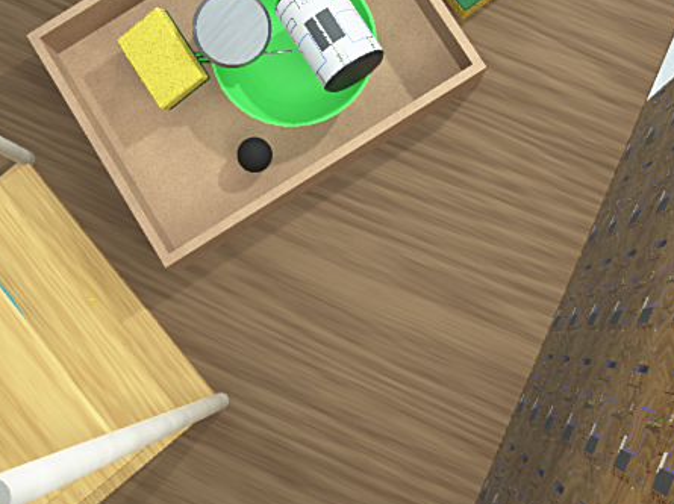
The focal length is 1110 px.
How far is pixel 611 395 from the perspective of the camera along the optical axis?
121.8cm

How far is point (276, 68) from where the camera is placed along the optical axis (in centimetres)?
124.6

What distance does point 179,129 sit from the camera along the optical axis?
1249mm

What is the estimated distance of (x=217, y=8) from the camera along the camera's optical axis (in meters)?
1.161

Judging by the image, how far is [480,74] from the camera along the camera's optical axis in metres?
1.195

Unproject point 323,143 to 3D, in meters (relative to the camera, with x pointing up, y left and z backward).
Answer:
(0.123, 0.015, -1.242)

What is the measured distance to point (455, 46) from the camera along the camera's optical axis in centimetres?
119.7

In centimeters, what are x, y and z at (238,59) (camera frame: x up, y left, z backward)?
(20.6, 10.5, -117.5)

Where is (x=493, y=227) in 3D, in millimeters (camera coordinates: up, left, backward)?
(27, -172, -1231)

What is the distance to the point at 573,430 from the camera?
1.336 metres

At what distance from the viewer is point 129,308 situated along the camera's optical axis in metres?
1.226

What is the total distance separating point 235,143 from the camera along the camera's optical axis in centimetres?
124.6
